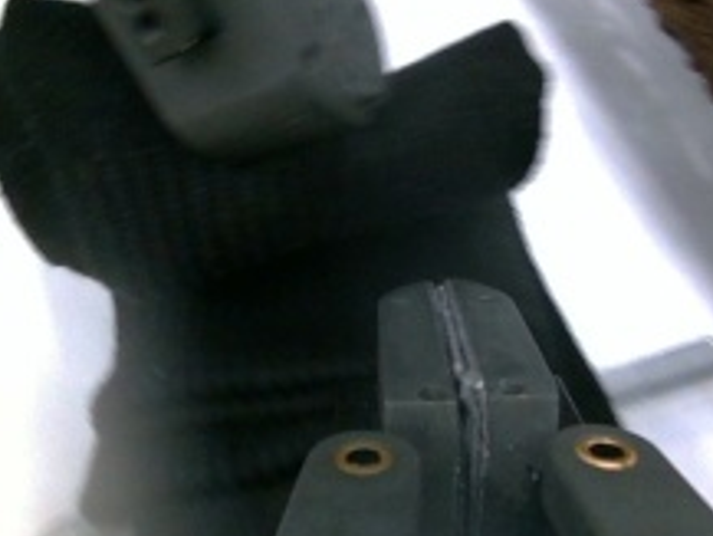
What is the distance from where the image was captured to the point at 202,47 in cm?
7.9

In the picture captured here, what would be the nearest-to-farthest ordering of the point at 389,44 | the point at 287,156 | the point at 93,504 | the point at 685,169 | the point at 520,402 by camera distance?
1. the point at 520,402
2. the point at 287,156
3. the point at 93,504
4. the point at 685,169
5. the point at 389,44

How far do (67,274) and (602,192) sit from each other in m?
0.13

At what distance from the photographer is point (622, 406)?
0.14 metres

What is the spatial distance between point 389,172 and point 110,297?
9.4cm

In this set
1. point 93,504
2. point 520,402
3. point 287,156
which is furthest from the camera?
point 93,504

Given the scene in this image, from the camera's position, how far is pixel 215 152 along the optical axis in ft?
0.29

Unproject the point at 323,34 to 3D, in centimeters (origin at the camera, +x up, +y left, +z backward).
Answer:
(2.5, 0.4, -7.9)

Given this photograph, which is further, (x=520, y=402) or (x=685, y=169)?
(x=685, y=169)

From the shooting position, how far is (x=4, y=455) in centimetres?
14.6

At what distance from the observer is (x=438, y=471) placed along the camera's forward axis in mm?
65

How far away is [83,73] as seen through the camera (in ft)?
0.32

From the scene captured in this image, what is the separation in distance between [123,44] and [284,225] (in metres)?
0.03

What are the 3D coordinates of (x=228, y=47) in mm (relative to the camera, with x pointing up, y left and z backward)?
(24, 14, -78)

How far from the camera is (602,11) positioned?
196 mm

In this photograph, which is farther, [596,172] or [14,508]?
[596,172]

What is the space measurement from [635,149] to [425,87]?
9.9 centimetres

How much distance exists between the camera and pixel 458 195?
9.8cm

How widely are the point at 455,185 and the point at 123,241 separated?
0.146 ft

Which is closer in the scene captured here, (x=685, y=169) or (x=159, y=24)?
(x=159, y=24)

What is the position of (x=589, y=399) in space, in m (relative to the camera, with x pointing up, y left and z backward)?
(-0.026, -0.046, -0.139)

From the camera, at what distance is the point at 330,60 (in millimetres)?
80
